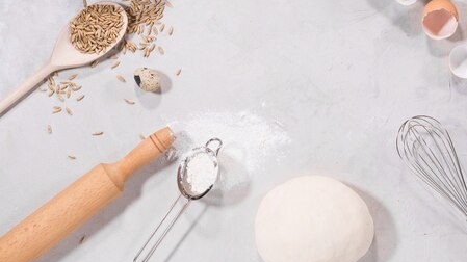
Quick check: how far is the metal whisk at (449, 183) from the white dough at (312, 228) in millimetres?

185 mm.

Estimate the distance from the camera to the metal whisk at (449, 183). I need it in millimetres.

1088 mm.

